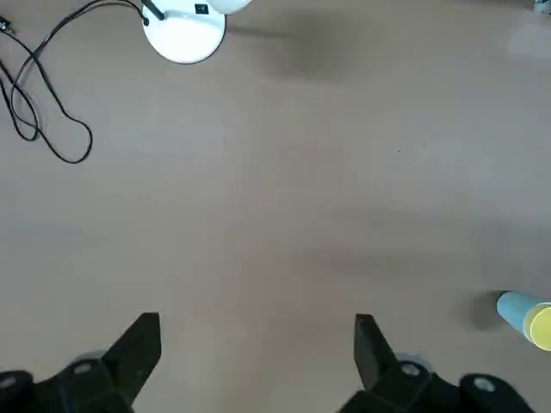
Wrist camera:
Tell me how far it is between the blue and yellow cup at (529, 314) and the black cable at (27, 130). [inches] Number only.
35.9
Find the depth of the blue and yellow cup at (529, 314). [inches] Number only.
21.3
